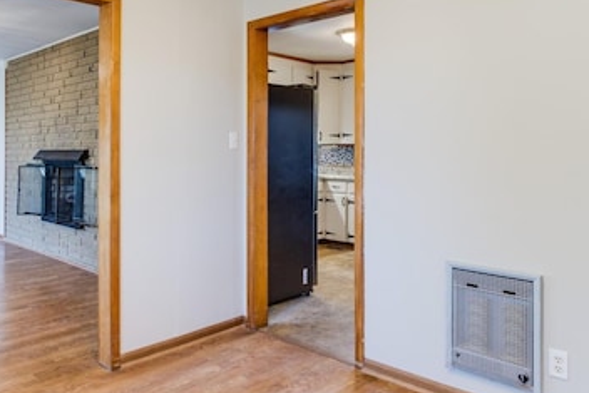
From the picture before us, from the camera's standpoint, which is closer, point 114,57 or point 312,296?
point 114,57

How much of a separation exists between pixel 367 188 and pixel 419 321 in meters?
0.77

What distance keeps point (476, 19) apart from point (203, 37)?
1.67 m

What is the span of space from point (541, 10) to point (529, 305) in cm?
135

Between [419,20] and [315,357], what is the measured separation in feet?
6.80

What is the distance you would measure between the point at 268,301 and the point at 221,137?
1458 millimetres

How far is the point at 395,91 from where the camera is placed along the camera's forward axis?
289cm

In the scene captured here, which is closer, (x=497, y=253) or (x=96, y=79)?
(x=497, y=253)

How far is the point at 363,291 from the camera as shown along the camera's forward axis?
311cm

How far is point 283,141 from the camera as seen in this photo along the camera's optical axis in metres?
4.22

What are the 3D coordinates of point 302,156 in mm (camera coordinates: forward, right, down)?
(4411, 47, -357)

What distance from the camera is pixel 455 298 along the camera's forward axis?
277 centimetres

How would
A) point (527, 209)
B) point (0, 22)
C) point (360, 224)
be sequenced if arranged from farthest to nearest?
point (0, 22)
point (360, 224)
point (527, 209)

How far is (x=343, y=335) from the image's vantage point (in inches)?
144

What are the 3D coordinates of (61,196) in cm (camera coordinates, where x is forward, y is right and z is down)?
(533, -261, 0)

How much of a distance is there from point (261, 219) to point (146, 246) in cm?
94

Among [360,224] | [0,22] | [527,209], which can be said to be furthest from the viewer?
[0,22]

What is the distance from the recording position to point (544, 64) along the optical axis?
2437 millimetres

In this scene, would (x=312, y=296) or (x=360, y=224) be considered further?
(x=312, y=296)

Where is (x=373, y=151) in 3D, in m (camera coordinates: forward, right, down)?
(2.99, 0.44, -0.27)

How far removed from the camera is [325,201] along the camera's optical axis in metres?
6.95

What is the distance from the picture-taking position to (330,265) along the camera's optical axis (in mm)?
5877

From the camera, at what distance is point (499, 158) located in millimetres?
2593
